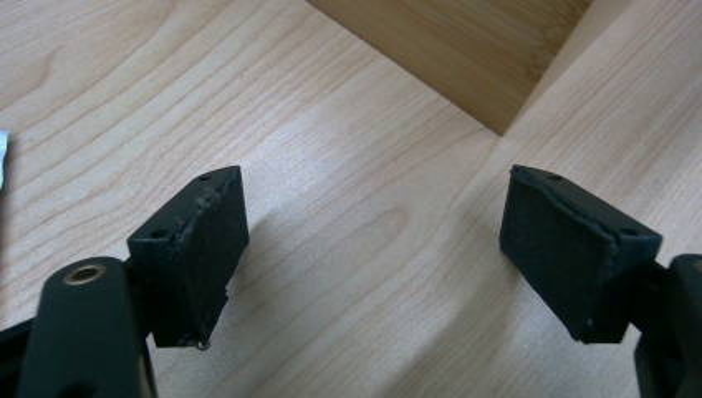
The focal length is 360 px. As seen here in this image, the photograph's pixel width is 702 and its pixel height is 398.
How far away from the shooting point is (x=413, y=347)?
9.1 centimetres

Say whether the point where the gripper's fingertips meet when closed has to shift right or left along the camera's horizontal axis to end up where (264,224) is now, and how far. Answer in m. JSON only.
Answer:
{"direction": "left", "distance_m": 0.030}

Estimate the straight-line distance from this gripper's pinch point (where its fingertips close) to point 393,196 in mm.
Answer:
9

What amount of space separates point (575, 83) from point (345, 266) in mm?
105

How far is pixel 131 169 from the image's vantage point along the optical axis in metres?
0.110

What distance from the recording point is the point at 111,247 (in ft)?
0.329

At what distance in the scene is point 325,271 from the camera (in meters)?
0.098

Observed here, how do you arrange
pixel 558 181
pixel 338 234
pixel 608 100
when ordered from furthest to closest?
pixel 608 100 → pixel 338 234 → pixel 558 181

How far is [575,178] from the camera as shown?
11.1cm

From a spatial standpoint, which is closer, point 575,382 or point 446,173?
point 575,382

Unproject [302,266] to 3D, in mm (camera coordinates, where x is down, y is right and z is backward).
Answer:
(18, -13, -99)

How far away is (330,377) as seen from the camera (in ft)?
0.287

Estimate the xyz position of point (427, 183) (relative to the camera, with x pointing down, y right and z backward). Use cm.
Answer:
(-0.5, 2.3, -11.0)

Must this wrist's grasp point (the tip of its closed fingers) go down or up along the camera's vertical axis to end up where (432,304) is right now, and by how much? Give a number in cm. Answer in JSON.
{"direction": "down", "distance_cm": 3.2}

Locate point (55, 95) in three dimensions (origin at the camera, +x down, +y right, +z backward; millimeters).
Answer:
(-36, -102, -122)

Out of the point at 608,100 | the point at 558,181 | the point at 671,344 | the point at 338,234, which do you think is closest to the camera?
the point at 671,344

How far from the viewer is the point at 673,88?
127mm

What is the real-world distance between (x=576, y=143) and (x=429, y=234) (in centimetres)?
6.0

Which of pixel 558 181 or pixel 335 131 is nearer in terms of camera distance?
pixel 558 181

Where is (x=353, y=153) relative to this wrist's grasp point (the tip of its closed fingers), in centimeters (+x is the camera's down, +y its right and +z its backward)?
(-1.0, -0.4, -0.6)

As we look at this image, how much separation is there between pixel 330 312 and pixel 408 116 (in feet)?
0.221

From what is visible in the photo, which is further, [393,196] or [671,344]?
[393,196]

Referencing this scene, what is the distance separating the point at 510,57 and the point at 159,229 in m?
0.093

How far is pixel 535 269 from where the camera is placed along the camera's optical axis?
82 mm

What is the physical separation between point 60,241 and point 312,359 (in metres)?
0.079

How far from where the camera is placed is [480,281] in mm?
98

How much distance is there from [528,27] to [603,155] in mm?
55
